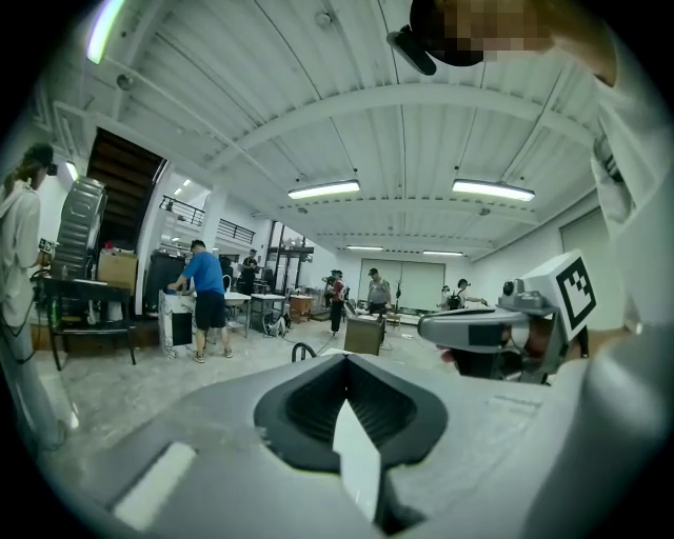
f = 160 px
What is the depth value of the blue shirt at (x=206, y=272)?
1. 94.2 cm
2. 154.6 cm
2
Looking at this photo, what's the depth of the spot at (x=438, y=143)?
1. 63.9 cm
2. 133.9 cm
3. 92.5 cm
2
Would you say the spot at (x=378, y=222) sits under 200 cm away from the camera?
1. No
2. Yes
1
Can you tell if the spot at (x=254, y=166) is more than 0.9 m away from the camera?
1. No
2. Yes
2
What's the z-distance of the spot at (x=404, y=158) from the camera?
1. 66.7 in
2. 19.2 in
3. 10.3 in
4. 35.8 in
1
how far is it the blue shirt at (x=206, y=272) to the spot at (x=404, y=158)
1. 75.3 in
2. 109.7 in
2
